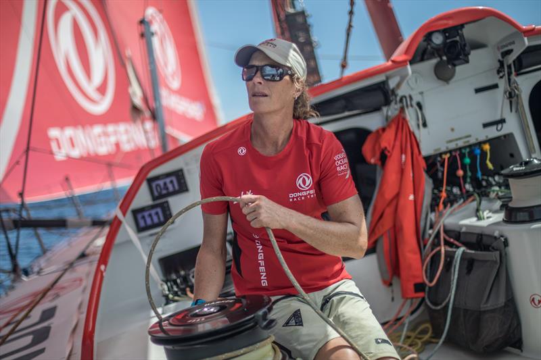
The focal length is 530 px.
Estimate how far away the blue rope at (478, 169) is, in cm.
360.0
